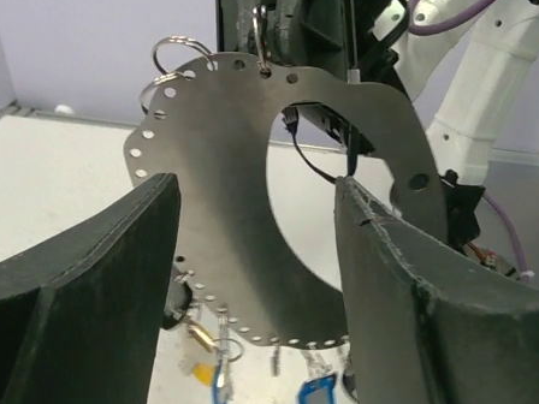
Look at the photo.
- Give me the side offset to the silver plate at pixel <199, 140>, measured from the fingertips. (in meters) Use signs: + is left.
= 0.021
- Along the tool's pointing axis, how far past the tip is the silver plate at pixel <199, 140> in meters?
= 0.030
